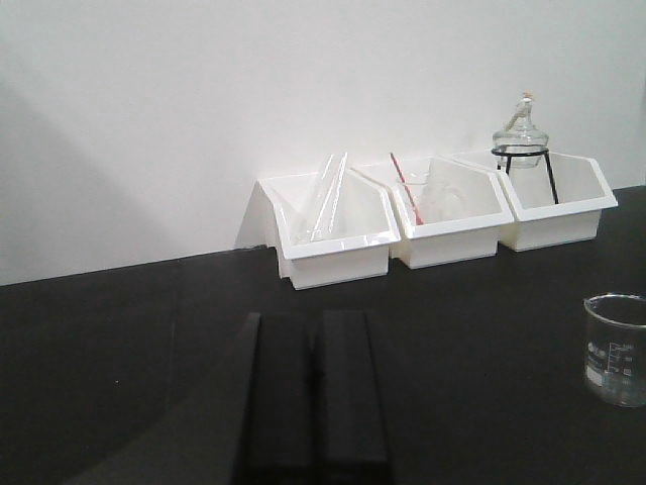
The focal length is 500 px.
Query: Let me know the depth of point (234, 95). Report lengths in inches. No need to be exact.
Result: Its depth is about 30 in.
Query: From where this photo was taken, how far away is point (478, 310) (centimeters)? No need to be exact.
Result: It's roughly 55 cm from the lens.
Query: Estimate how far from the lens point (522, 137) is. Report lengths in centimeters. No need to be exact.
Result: About 73 cm.
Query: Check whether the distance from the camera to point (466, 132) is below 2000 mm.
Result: Yes.
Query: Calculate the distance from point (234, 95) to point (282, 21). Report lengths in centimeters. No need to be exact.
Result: About 13 cm, straight-line.
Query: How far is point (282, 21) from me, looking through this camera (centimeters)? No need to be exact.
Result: It's 75 cm away.
